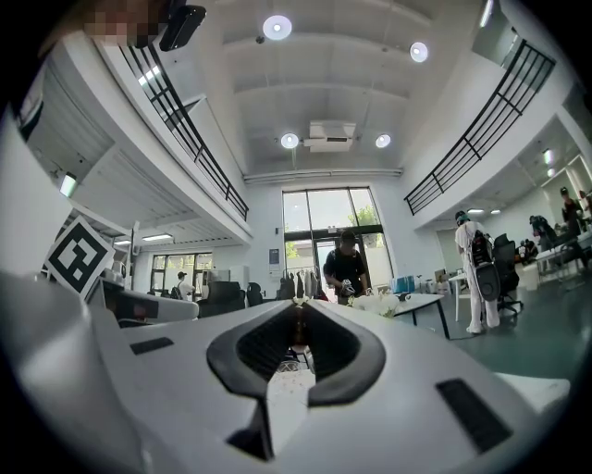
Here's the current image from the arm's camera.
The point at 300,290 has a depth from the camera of 3.77 m.
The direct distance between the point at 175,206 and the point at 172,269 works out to 3.43 m.
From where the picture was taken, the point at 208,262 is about 4.19 m away.
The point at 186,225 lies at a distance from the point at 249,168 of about 2.98 m.
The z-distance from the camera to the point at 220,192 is 3.04 m.
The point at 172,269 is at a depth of 4.05 m.
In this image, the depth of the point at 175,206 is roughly 2.26 m.
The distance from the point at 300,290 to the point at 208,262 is 3.20 m.
